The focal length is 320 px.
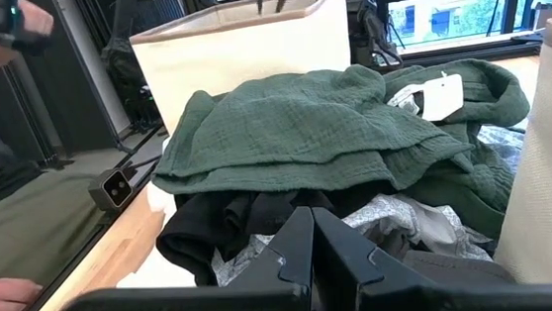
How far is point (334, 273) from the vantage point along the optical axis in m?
0.074

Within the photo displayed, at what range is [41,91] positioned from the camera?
298.3 cm

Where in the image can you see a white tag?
(436, 95)

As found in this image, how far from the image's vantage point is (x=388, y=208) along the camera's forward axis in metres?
0.209

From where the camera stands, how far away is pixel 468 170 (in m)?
0.217

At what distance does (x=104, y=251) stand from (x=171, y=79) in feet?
0.861

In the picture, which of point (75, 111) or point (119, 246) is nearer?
point (119, 246)

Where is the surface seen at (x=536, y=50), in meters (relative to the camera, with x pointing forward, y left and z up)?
(0.664, -0.558, 0.226)

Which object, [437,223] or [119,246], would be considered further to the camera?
[119,246]

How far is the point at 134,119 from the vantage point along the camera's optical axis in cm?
356.9

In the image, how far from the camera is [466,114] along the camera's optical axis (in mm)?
262

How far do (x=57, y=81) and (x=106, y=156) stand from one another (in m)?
0.773

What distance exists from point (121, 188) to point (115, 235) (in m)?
0.074

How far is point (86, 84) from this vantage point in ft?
9.606

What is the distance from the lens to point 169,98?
51.8 cm

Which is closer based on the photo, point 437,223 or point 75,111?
point 437,223

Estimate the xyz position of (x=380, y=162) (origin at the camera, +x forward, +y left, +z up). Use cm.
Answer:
(21.1, -7.0, -0.5)

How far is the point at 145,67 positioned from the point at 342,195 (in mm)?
405
